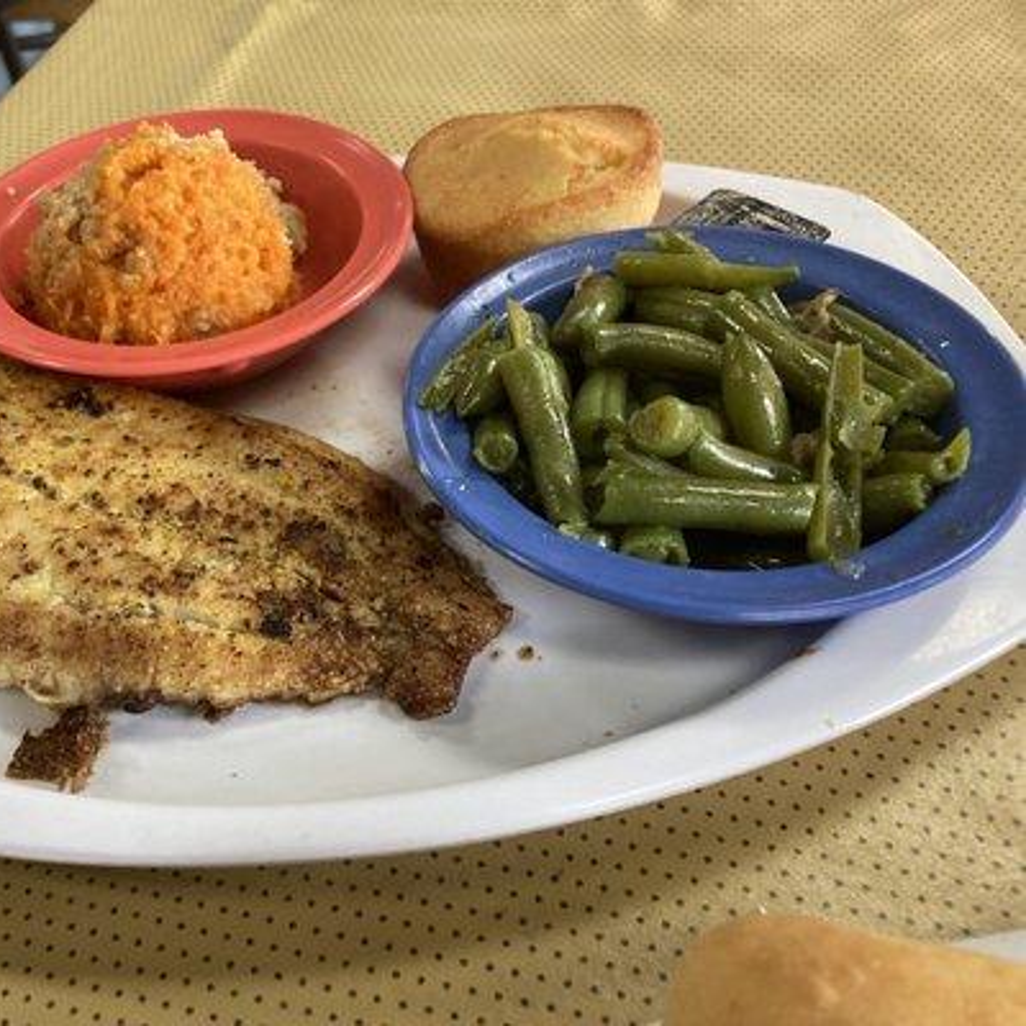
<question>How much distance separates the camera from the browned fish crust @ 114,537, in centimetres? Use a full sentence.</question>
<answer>The range from the camera to the browned fish crust @ 114,537 is 37.1 cm.</answer>
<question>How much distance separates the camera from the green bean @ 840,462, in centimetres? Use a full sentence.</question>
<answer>The range from the camera to the green bean @ 840,462 is 35.9 cm.</answer>
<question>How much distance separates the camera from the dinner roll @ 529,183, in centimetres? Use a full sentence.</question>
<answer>The range from the camera to the dinner roll @ 529,183 is 43.8 cm.</answer>
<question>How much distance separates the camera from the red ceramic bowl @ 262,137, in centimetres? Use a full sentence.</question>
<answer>The range from the camera to the red ceramic bowl @ 262,137 is 48.0 cm.</answer>
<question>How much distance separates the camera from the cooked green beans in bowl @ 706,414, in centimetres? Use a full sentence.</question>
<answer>The range from the camera to the cooked green beans in bowl @ 706,414 is 37.3 cm.</answer>
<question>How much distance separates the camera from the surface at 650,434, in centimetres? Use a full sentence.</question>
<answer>The range from the camera to the surface at 650,434 is 36.3 cm.</answer>
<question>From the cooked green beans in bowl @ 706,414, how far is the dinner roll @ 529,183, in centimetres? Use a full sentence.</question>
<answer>The estimated distance from the dinner roll @ 529,183 to the cooked green beans in bowl @ 706,414 is 9.5 cm.</answer>
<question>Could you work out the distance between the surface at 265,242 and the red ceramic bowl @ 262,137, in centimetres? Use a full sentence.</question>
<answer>The 3D distance between the surface at 265,242 and the red ceramic bowl @ 262,137 comes to 5.8 cm.</answer>
